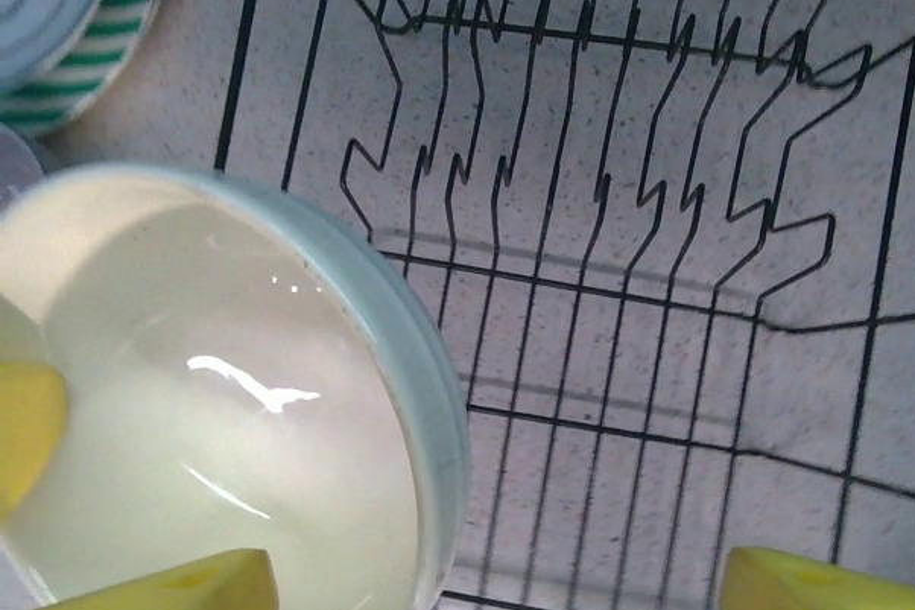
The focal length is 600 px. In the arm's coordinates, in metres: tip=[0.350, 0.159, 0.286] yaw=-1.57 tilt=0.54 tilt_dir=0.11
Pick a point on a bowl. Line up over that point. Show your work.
Bowl: pixel (259, 371)
Going straight down, the gripper lands at: (525, 448)
Offset right in the image ≈ -0.062 m
Offset up in the image ≈ 0.036 m
Image right, in the arm's axes = (cos(yaw), sin(yaw)) = (cos(-1.57), sin(-1.57)) = (0.001, -1.000)
Image up, in the arm's axes = (-sin(yaw), cos(yaw)) = (1.000, 0.001)
Move = offset right × image right + offset up × image up = -0.062 × (0.001, -1.000) + 0.036 × (1.000, 0.001) = (0.036, 0.062) m
Target = tip + move = (0.350, 0.159) + (0.036, 0.062) = (0.386, 0.221) m
Length of the move = √(0.036² + 0.062²) = 0.072 m
Already lined up (within 0.02 m)? 0.072 ≥ 0.02, so no
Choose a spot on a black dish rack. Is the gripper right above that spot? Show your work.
Black dish rack: pixel (715, 315)
Going straight down, the gripper lands at: (525, 448)
Offset right in the image ≈ 0.117 m
Offset up in the image ≈ 0.079 m
Image right, in the arm's axes = (cos(yaw), sin(yaw)) = (cos(-1.57), sin(-1.57)) = (0.001, -1.000)
Image up, in the arm's axes = (-sin(yaw), cos(yaw)) = (1.000, 0.001)
Move = offset right × image right + offset up × image up = 0.117 × (0.001, -1.000) + 0.079 × (1.000, 0.001) = (0.079, -0.117) m
Target = tip + move = (0.350, 0.159) + (0.079, -0.117) = (0.429, 0.042) m
Length of the move = √(0.079² + (-0.117)²) = 0.141 m
Lined up (within 0.02 m)? 0.141 ≥ 0.02, so no
